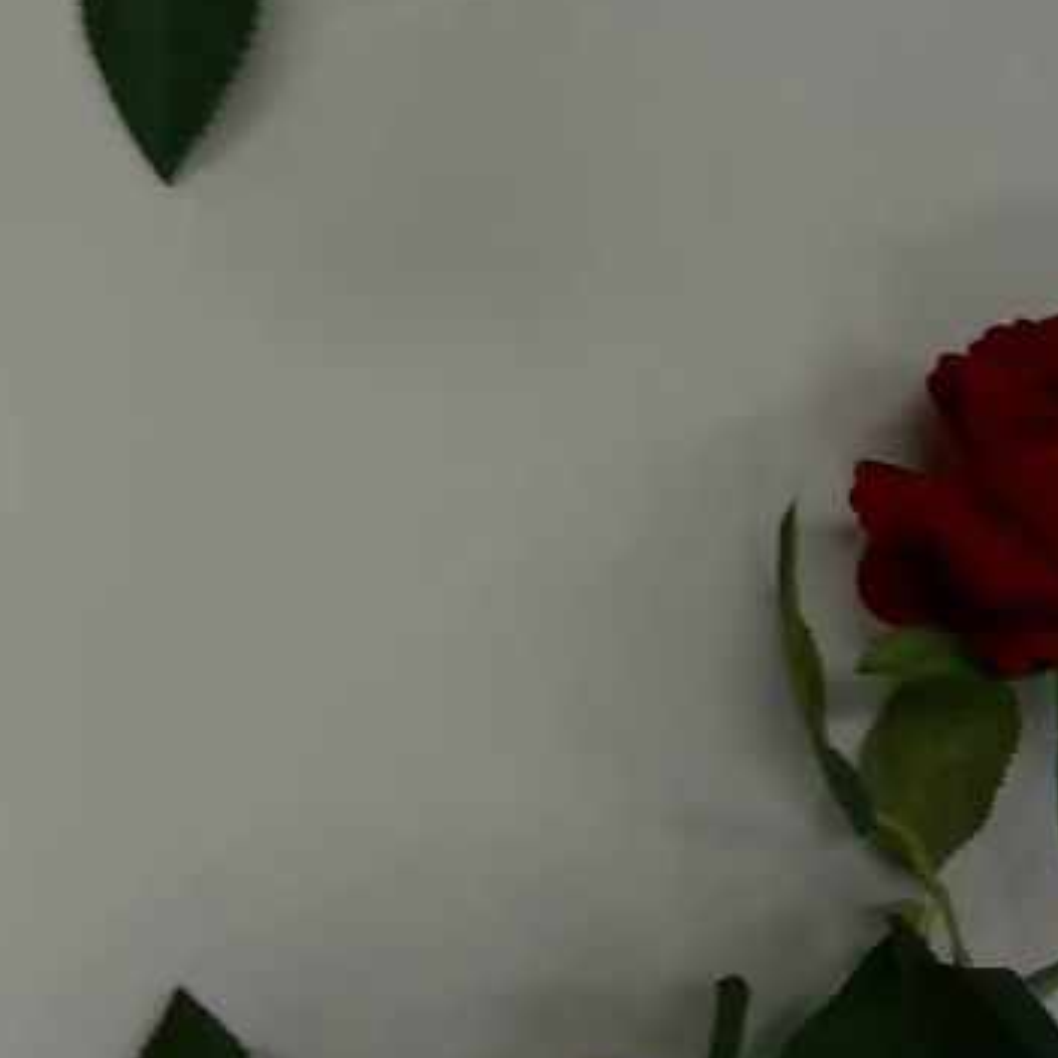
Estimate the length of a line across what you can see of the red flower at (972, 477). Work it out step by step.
True span ≈ 6.2 cm
Endpoints: (972, 348), (972, 643)
Span in the image = 643 - 348 = 295 px
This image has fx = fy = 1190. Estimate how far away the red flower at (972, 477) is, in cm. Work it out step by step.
Depth = focal length × true span / span in the image = 1190 × 6.2 / 295 = 25.0 cm
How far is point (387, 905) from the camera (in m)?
0.255
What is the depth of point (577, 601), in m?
0.257
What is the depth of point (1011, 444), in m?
0.231
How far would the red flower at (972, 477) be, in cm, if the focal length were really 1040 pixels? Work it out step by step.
Depth = focal length × true span / span in the image = 1040 × 6.2 / 295 = 21.9 cm
